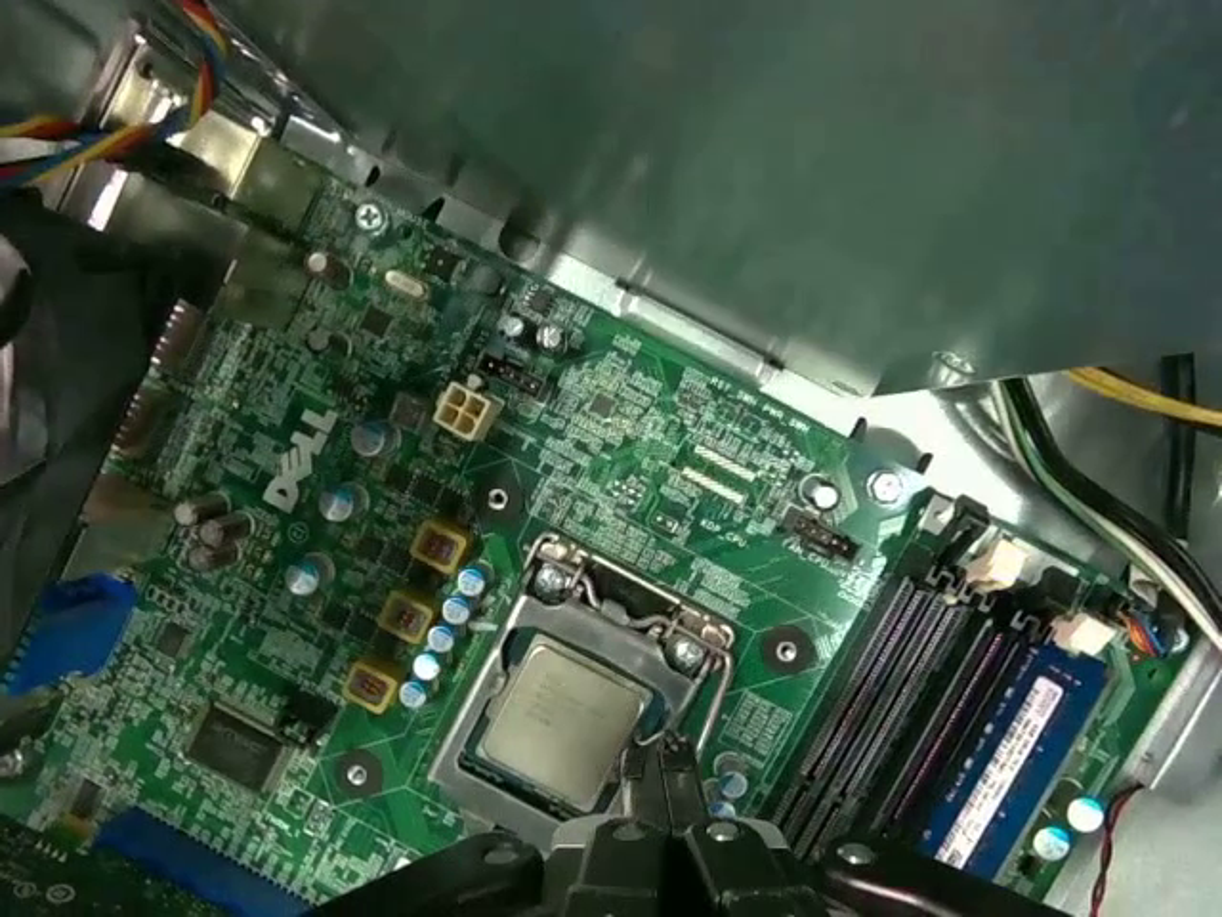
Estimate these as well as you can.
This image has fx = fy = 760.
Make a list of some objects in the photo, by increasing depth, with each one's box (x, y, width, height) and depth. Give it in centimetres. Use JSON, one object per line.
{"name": "multicolored wire bundle", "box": [0, 0, 229, 189], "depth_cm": 12.5}
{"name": "yellow cable", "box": [1067, 369, 155, 59], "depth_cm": 13.9}
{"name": "blue RAM stick", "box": [922, 646, 185, 233], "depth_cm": 15.1}
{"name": "multicolored wire bundle", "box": [1123, 611, 46, 46], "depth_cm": 15.7}
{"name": "black plastic part", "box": [936, 497, 55, 70], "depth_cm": 15.8}
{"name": "black plastic part", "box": [477, 353, 69, 44], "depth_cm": 16.9}
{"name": "black plastic part", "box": [781, 506, 78, 54], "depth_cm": 17.1}
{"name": "green motherboard", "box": [0, 183, 1178, 721], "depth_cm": 17.7}
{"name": "multicolored wire bundle", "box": [1088, 785, 56, 132], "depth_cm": 17.8}
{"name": "black plastic part", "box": [277, 688, 63, 59], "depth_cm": 18.0}

